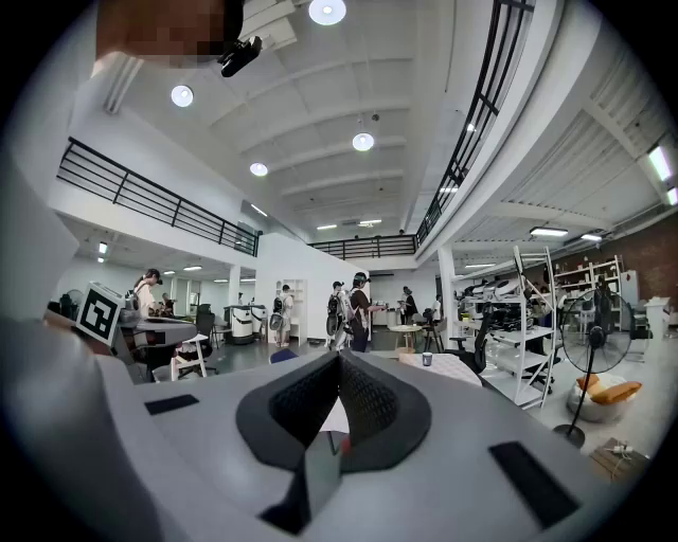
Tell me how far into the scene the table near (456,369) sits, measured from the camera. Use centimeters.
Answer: Around 88.2cm
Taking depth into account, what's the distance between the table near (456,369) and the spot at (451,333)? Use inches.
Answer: Around 101.1in
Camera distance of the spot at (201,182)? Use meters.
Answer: Around 3.584m
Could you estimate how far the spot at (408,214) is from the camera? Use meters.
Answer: Around 6.630m
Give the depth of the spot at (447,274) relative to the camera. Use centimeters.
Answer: Around 309.3cm
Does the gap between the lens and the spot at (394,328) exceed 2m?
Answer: Yes
